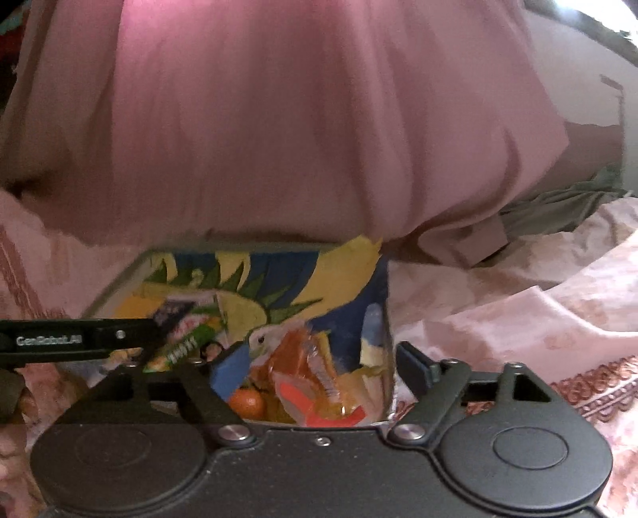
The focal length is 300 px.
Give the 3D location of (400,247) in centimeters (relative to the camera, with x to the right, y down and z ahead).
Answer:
(12.3, -4.4, 46.1)

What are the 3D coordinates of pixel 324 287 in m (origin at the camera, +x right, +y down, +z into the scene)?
(0.002, 0.015, 0.366)

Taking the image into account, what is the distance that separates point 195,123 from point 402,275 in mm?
478

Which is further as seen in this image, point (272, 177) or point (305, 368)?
point (272, 177)

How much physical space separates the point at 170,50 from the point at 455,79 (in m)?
0.515

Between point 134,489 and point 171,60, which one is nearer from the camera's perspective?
point 134,489

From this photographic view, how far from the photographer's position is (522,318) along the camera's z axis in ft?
0.675

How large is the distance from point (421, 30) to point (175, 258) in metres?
0.498

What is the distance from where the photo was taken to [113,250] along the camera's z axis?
43.3cm

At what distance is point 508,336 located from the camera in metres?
0.206

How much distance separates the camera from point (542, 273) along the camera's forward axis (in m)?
0.322

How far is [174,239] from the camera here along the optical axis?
1.629ft

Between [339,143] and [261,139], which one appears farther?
[261,139]

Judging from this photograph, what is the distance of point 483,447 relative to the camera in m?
0.047

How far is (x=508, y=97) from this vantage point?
11.62 inches

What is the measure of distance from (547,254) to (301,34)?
0.518m

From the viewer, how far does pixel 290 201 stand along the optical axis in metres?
0.489

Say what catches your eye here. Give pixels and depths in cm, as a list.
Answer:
- pink quilt (299, 119): 45.0 cm
- box (119, 285): 35.0 cm
- green stick packet (183, 346): 26.1 cm
- orange snack bag (302, 366): 20.4 cm
